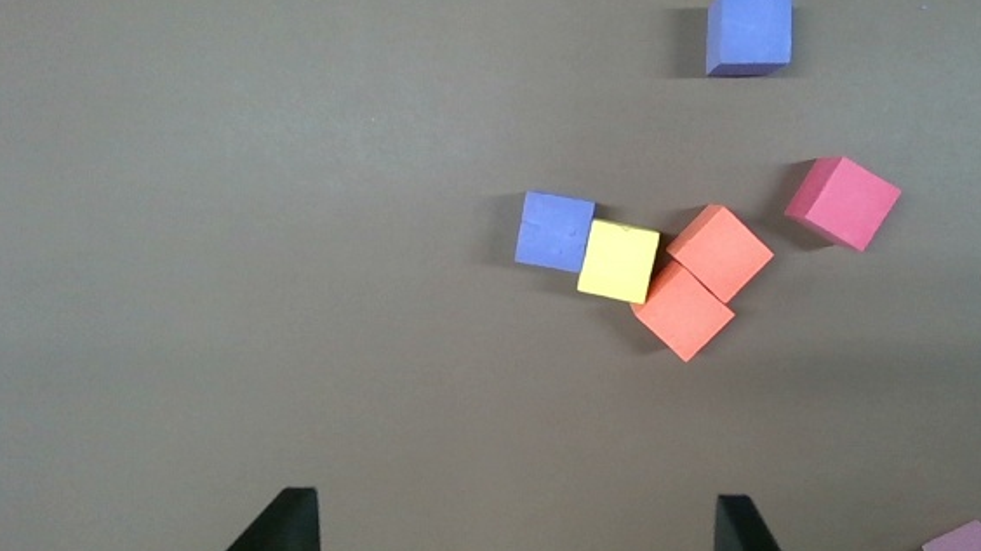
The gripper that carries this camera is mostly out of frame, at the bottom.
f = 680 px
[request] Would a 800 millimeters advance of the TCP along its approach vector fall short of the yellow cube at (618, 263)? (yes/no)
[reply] No.
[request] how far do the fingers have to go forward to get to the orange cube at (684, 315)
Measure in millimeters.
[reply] 423
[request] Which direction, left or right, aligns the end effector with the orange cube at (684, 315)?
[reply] right
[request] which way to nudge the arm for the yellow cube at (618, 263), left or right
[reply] right
